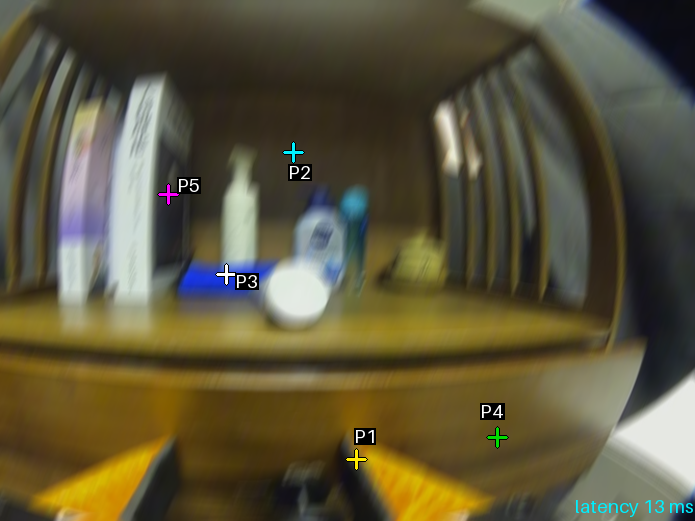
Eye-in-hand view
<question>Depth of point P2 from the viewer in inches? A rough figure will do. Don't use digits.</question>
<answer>Twenty inches</answer>
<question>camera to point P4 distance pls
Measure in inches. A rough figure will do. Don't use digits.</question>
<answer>Six inches</answer>
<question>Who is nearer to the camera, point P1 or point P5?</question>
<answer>Point P1</answer>
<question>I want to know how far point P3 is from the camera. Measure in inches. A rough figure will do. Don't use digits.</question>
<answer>Thirteen inches</answer>
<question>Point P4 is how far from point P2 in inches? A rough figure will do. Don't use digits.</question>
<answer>Nineteen inches</answer>
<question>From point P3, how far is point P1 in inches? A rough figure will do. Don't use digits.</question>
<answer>Ten inches</answer>
